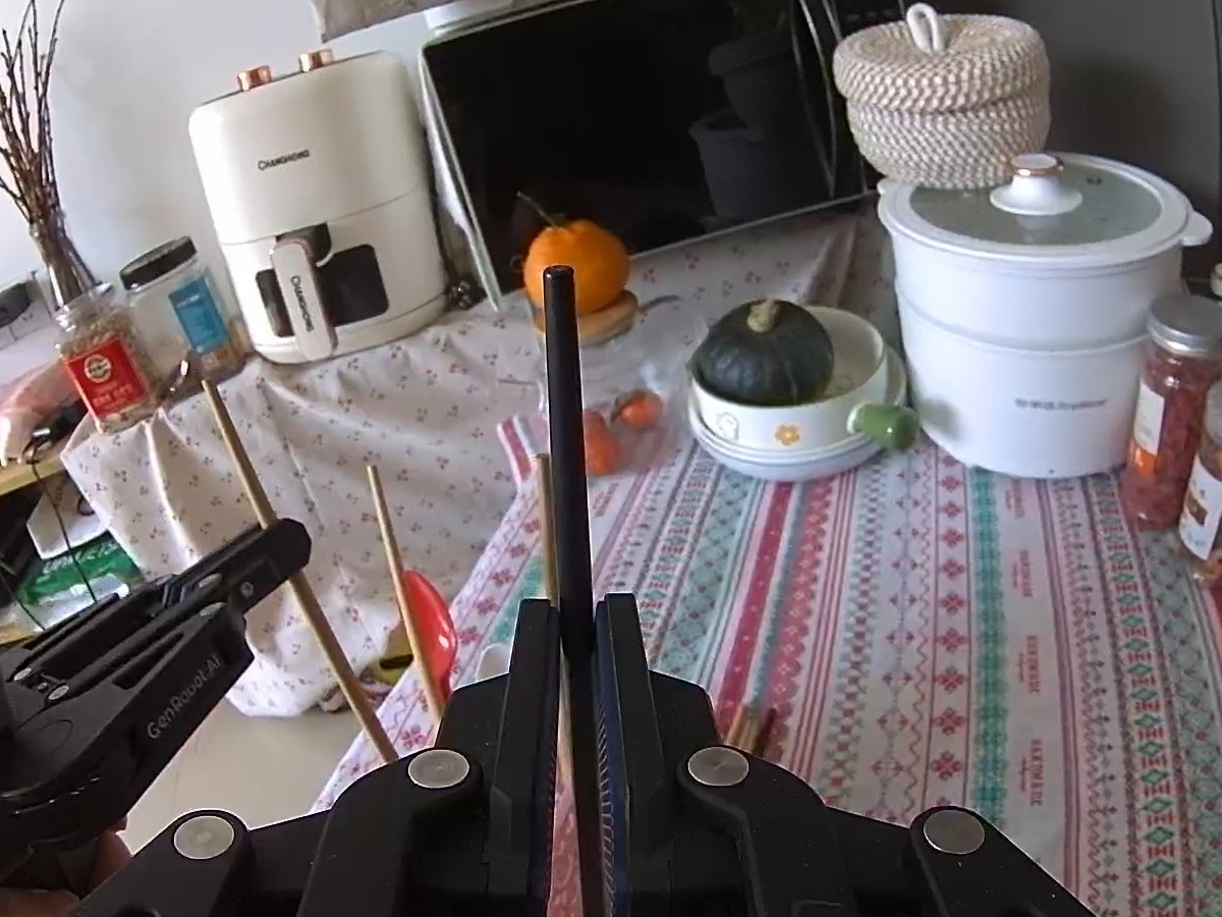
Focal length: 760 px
Pushing the basket seen at <944, 98> leftward: does that bring it nearer the image centre?
a: no
b: yes
=> b: yes
Because of the basket seen at <944, 98>, which side of the frame is the safe lane, right or left?
a: left
b: right
=> a: left
